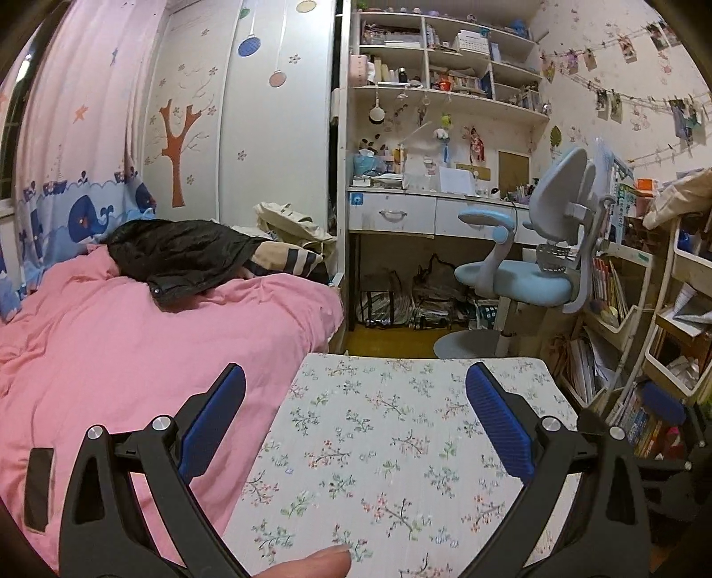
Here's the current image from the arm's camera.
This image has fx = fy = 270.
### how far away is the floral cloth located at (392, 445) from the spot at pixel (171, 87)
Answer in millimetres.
1925 mm

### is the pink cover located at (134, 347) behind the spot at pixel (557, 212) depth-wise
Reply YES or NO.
NO

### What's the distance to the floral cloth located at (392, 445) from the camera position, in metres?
0.327 m

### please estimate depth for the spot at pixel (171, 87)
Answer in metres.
1.006 m

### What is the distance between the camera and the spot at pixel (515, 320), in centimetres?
113.8 cm

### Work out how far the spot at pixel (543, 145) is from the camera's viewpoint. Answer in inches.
50.8 in

